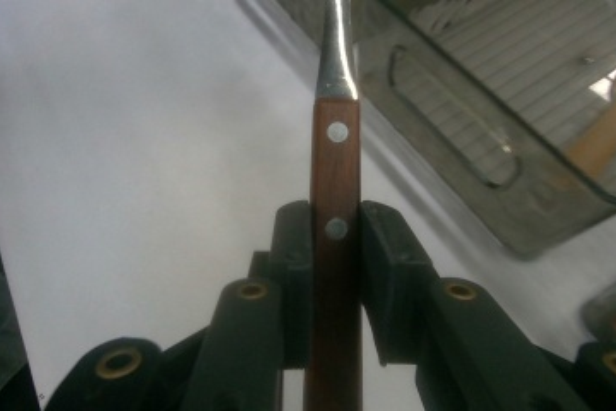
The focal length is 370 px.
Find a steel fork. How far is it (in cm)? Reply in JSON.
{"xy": [334, 197], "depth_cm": 8.6}
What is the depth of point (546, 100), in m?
0.229
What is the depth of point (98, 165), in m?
0.241
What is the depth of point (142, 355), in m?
0.058
